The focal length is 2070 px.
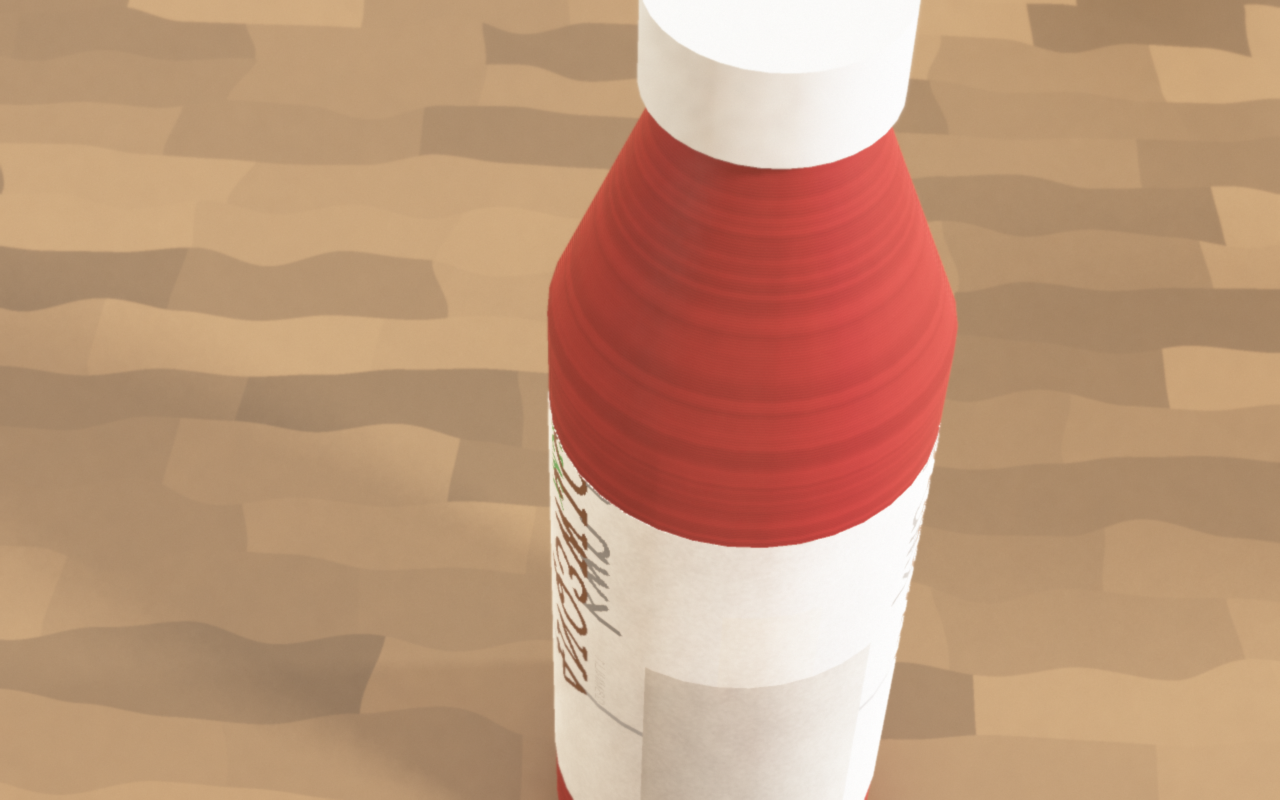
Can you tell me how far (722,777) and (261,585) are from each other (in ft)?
0.363

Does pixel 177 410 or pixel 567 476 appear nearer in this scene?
pixel 567 476

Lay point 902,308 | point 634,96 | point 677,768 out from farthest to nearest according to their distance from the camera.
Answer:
point 634,96
point 677,768
point 902,308

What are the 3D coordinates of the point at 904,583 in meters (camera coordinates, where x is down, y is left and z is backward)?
(0.025, -0.036, -0.281)

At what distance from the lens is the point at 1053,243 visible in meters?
0.429

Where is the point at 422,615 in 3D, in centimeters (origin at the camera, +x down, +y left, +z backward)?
(3.8, 3.8, -36.3)

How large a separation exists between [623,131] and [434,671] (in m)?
0.145

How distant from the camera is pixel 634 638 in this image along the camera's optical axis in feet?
0.898

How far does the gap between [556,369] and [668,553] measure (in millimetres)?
27

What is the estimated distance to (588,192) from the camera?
1.432 feet

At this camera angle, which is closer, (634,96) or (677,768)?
(677,768)

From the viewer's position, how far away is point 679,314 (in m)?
0.234

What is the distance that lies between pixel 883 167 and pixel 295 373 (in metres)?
0.195

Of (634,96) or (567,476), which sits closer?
(567,476)

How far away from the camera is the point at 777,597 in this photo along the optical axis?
0.260 meters

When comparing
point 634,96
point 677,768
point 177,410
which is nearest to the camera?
point 677,768

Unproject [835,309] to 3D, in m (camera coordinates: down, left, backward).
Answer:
(-0.010, -0.022, -0.233)

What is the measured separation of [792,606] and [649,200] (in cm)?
6.0

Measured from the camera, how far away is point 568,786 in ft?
1.057

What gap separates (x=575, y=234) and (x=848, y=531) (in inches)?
1.96

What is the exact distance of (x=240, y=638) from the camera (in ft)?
1.178

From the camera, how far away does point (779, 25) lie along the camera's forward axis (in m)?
0.216

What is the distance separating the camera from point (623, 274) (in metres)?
0.238
